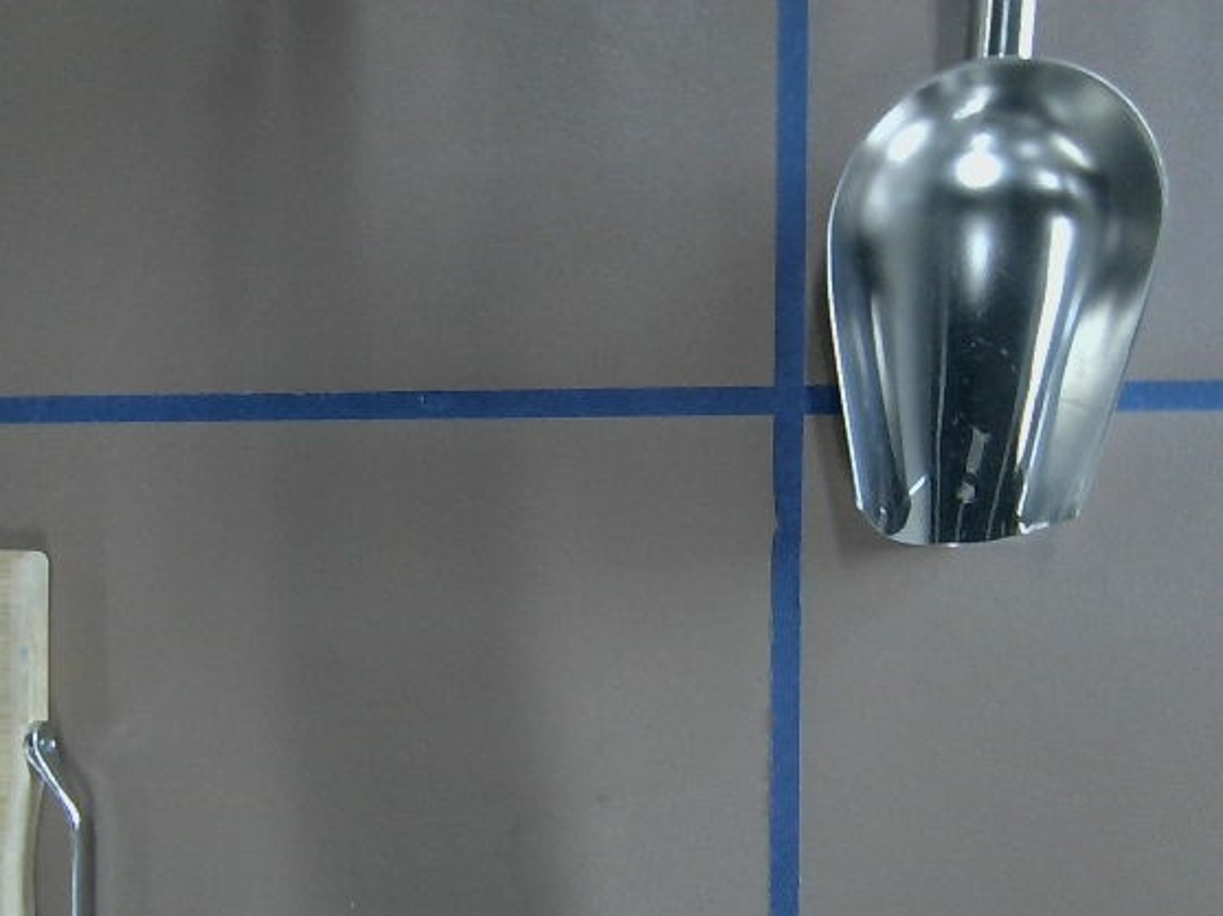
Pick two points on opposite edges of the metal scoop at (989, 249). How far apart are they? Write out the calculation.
Physical size ≈ 15.3 cm
Edge pixels: (926, 544), (1031, 54)
Size in the image = sqrt((1031 - 926)^2 + (544 - 54)^2) = 501 px
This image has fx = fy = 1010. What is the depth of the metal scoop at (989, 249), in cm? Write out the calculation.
Depth = focal length * physical size / size in the image = 1010 * 15.3 / 501 = 30.8 cm
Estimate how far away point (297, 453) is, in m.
0.363
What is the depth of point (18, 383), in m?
0.370
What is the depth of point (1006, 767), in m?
0.348
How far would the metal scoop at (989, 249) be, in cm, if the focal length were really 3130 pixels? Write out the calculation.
Depth = focal length * physical size / size in the image = 3130 * 15.3 / 501 = 95.6 cm
